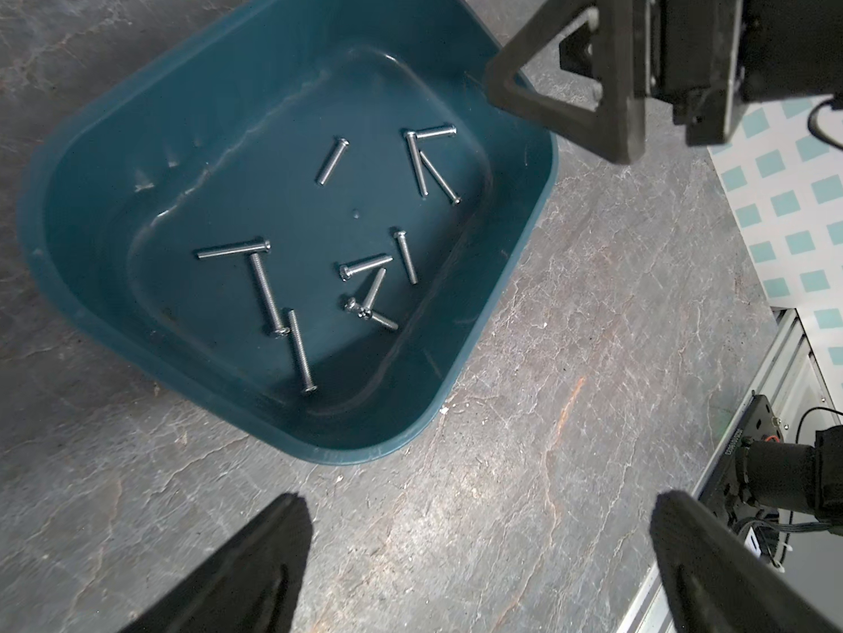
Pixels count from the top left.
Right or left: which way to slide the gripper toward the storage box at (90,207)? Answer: Left
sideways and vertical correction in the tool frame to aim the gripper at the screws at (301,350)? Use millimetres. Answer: Left: 92 mm and down: 25 mm
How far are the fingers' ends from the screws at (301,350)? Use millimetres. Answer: Around 143 mm
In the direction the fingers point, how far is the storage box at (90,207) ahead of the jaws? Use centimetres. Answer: Around 7.8 cm
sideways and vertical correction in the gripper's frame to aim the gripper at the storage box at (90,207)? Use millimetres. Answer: Left: 143 mm and up: 54 mm
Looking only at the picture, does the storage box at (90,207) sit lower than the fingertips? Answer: No
